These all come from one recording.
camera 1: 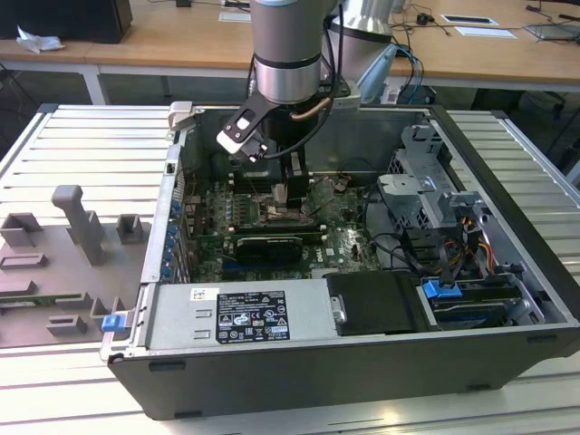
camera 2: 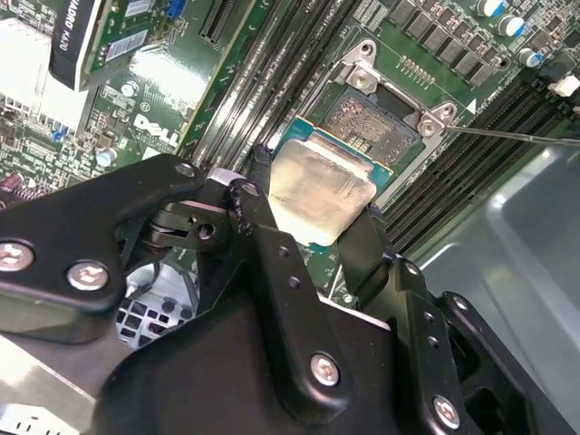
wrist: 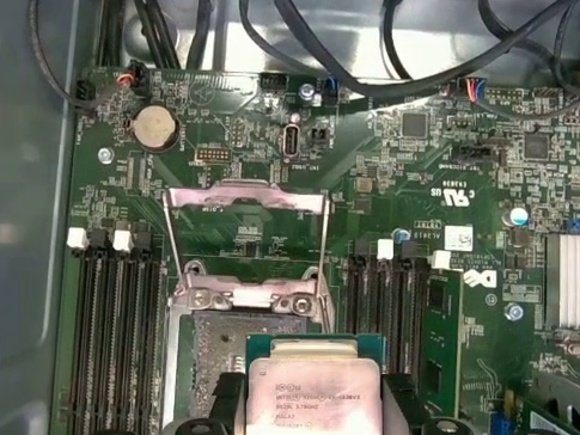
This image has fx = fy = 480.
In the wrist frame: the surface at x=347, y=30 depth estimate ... 0.242 m
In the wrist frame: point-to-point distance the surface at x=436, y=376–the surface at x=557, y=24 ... 0.175 m
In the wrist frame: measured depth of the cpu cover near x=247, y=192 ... 0.219 m
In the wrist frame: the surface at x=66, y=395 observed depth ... 0.217 m
